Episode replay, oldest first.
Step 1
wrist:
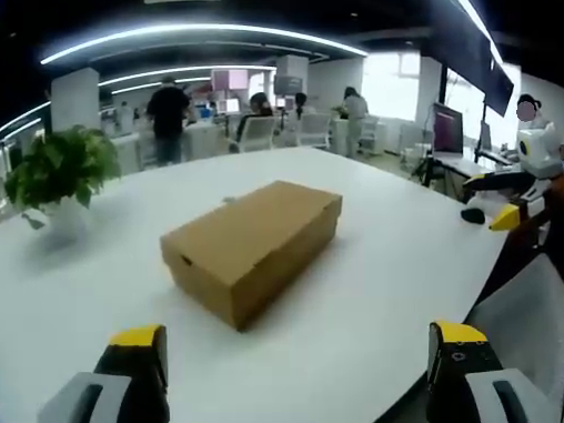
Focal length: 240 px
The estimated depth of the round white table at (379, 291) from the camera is 0.34 m.
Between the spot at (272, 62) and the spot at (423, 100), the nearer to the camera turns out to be the spot at (423, 100).
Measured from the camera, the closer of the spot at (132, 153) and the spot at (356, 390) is the spot at (356, 390).
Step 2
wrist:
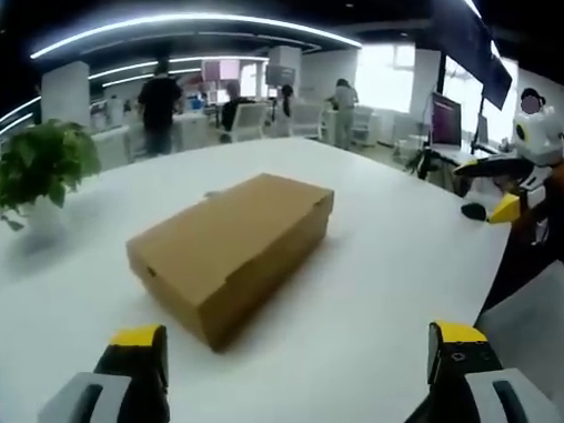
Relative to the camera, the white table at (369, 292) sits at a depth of 0.31 m.
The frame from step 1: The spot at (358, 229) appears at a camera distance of 0.52 m.
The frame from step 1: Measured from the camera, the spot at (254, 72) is 5.66 m away.
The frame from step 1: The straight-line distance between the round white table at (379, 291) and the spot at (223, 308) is 0.24 m.
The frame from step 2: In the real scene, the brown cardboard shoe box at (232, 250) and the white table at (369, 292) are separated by 0.20 m, point to point.
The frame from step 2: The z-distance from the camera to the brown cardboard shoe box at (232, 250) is 0.25 m.
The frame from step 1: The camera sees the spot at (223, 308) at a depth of 0.26 m.
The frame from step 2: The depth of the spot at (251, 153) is 0.96 m.
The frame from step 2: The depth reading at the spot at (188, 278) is 0.21 m.
